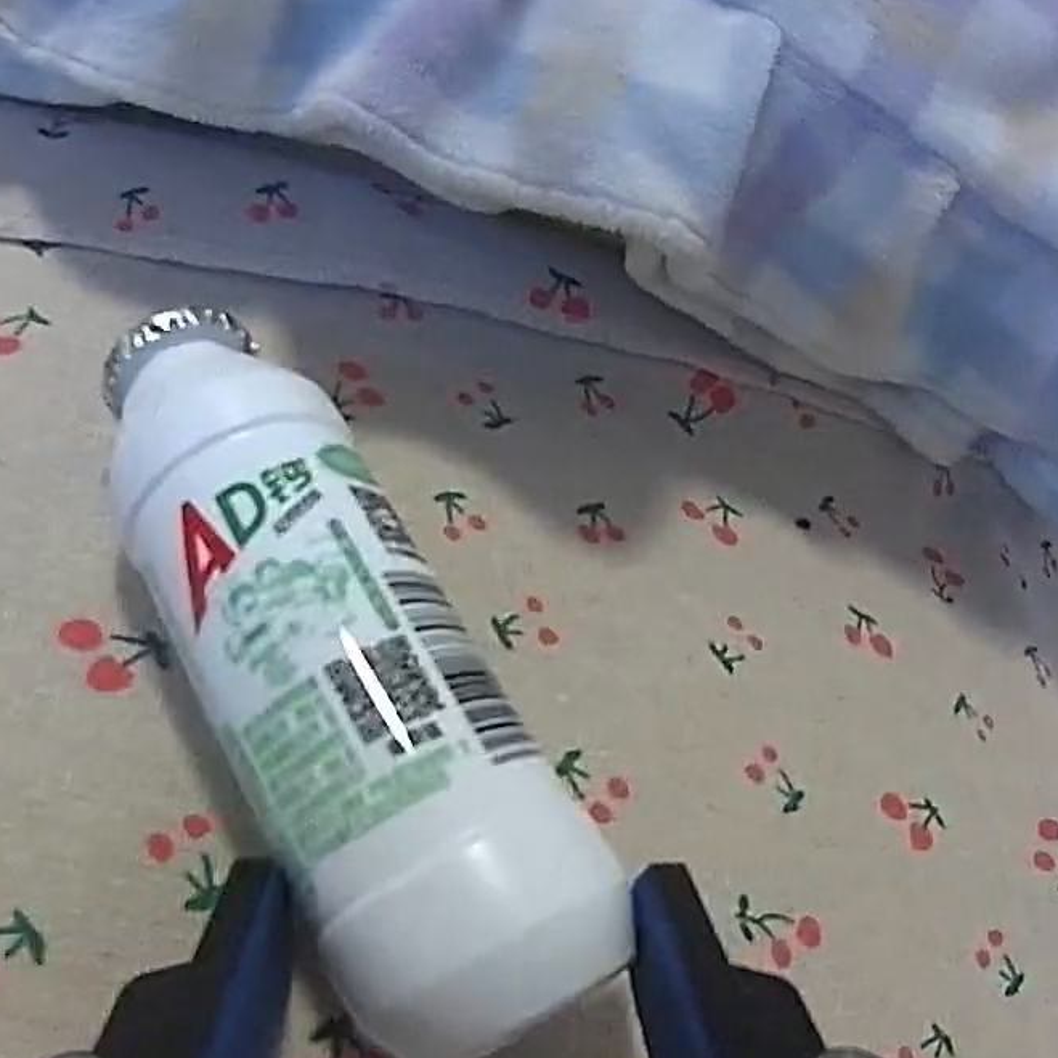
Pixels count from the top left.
Measured across, the white plastic bottle comes to three centimetres.
Seen from the camera, the white plastic bottle lies at a depth of ten centimetres.
